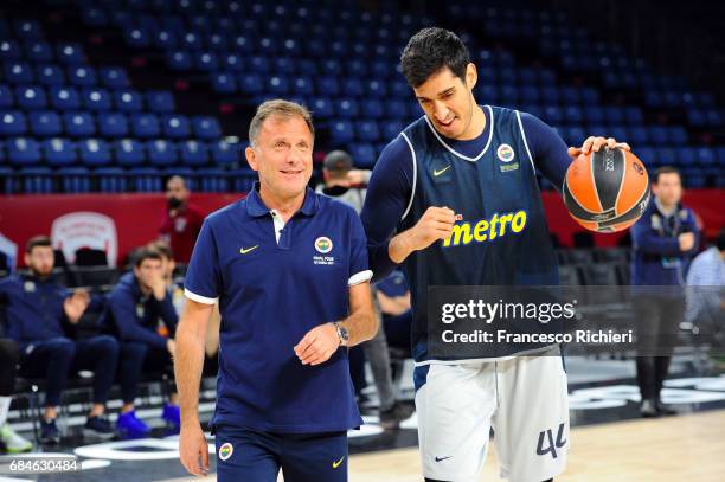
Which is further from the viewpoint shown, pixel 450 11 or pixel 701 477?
pixel 450 11

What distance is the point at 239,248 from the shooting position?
3.04 m

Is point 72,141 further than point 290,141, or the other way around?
point 72,141

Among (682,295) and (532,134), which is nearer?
(532,134)

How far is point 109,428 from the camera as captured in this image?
289 inches

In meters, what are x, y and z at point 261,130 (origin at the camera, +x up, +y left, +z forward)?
(0.31, 0.29, 3.09)

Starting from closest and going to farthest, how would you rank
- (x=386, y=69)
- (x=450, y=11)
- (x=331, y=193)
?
(x=331, y=193) → (x=386, y=69) → (x=450, y=11)

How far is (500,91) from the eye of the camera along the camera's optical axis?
59.7 ft

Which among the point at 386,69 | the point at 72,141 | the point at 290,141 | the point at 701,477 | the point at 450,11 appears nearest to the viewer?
the point at 290,141

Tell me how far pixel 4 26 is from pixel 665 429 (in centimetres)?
1098

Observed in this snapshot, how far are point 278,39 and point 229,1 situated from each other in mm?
1610

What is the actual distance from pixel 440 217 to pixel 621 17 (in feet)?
68.0

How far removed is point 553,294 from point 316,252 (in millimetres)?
889

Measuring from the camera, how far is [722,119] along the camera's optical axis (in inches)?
799

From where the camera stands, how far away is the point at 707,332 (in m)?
6.68

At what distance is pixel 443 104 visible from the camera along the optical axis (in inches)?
131

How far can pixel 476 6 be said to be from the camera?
71.9 feet

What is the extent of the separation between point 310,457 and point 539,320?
36.4 inches

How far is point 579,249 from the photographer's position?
13.4 m

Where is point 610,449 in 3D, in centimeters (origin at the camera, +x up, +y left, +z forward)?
(-126, -151, 661)

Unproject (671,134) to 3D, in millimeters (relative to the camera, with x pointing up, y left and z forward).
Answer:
(1870, -5411, 19109)

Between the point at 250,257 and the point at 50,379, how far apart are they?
468cm

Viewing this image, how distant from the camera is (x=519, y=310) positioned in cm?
348
